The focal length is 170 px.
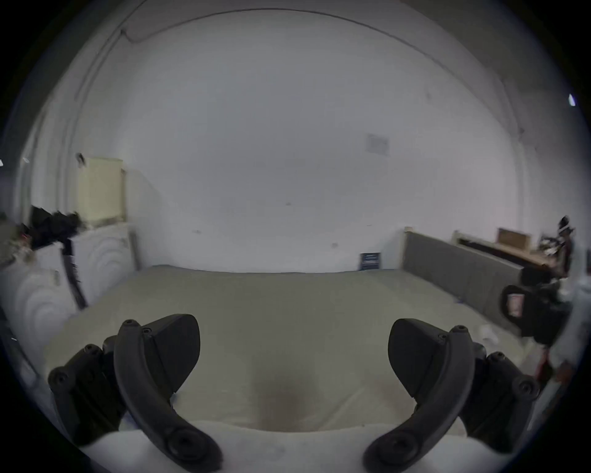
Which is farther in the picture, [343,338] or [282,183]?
[282,183]

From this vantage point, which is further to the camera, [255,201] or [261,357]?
[255,201]

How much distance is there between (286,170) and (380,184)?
689mm

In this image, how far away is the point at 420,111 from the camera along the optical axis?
106.3cm

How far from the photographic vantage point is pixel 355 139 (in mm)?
1082

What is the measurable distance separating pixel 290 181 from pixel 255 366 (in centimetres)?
102.2

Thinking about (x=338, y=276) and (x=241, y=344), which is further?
(x=338, y=276)

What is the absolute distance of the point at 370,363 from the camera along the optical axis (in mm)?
422

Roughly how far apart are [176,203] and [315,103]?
4.004ft

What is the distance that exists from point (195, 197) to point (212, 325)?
877mm

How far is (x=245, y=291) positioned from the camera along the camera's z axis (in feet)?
2.881

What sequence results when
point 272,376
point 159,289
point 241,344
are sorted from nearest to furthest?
point 272,376 → point 241,344 → point 159,289

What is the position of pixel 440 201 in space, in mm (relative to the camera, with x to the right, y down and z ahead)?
(1342, -330, 1236)

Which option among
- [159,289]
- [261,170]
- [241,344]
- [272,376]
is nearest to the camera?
[272,376]

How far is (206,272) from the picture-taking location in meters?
1.081

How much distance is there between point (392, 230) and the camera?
123.6 centimetres

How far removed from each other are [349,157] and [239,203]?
0.815 m

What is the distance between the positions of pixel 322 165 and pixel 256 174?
1.454 feet

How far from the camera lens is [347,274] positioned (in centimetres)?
115.5

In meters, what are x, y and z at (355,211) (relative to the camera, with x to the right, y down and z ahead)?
(0.417, -0.182, 1.182)

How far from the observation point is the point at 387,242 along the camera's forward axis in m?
1.250

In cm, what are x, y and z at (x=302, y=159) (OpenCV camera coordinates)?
(4.4, -51.9, 108.4)

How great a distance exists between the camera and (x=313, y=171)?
3.632 feet
